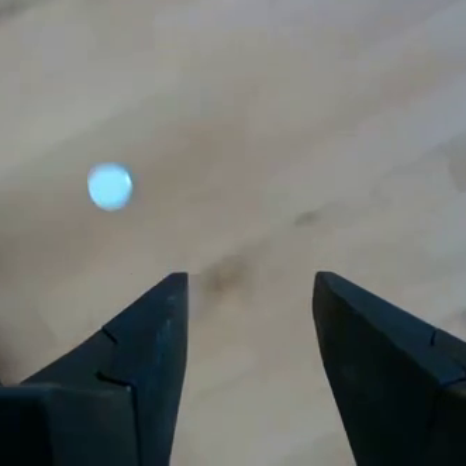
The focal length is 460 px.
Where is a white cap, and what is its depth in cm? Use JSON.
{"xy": [110, 186], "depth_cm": 29.8}
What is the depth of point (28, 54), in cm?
34.0
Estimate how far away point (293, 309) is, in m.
0.384
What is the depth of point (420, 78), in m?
0.361
